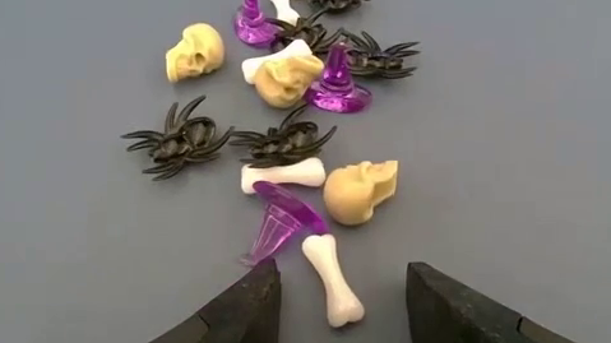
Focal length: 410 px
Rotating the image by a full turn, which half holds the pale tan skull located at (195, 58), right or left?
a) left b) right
a

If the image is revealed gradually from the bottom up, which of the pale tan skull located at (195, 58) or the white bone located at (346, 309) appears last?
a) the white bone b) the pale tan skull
b

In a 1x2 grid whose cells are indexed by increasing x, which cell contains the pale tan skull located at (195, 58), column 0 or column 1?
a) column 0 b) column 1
a

